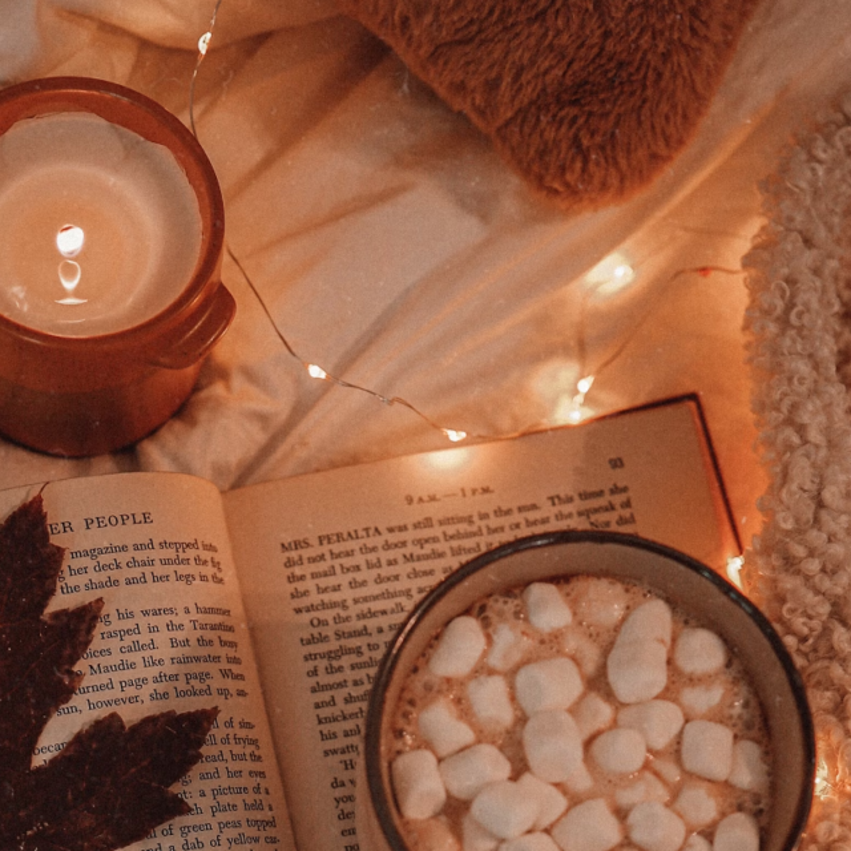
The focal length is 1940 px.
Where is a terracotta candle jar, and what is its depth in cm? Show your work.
Pixel: (72, 261)
Endpoints: (53, 77), (93, 454)
Size in the image = sqrt((93 - 53)**2 + (454 - 77)**2) = 379 px
True size ~ 9.8 cm
Depth = focal length * true size / size in the image = 1940 * 9.8 / 379 = 50.2 cm
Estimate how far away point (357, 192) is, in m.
0.56
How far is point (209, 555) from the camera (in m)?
0.52
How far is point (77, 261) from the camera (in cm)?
50.8
